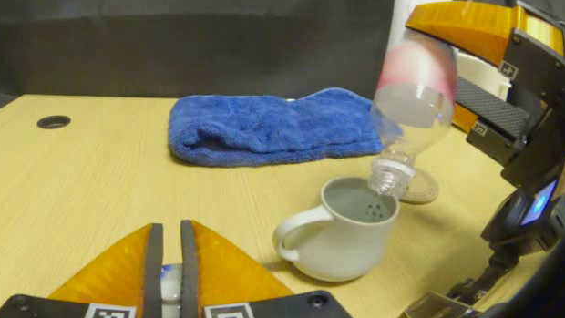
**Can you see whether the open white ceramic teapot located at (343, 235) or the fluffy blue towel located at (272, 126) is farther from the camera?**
The fluffy blue towel.

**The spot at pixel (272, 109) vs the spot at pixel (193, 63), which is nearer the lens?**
The spot at pixel (272, 109).

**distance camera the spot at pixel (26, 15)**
31.5 cm.

